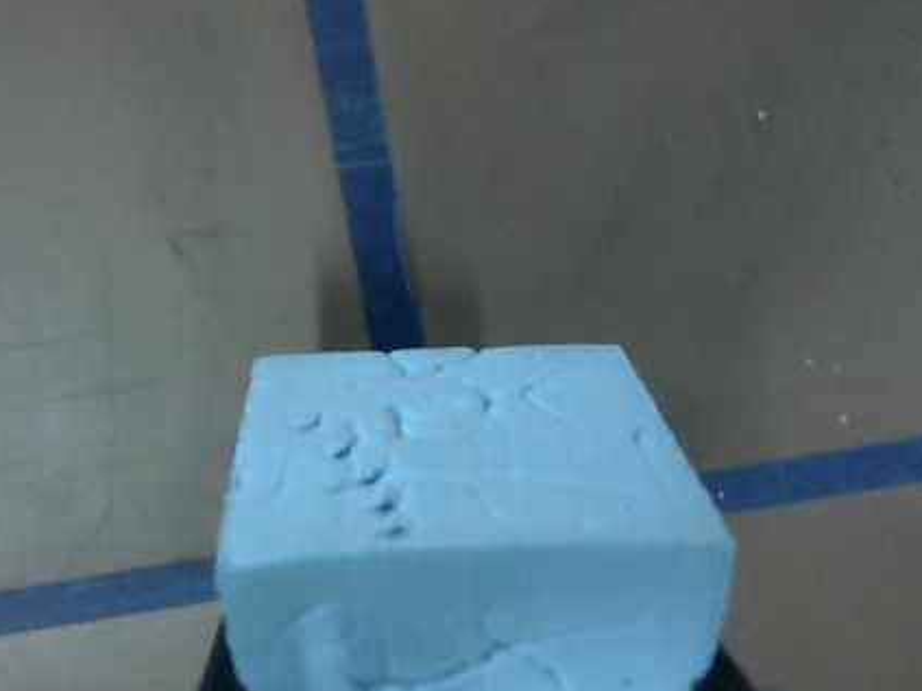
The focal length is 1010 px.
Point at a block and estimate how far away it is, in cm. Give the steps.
Pixel: (474, 567)
Edges: (216, 570), (731, 570)
Size in the image = 731 - 216 = 515 px
Real size ≈ 5.8 cm
Depth = focal length * real size / size in the image = 1010 * 5.8 / 515 = 11.4 cm
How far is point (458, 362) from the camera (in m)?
0.161
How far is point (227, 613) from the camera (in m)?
0.115
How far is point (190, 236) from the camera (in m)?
0.183
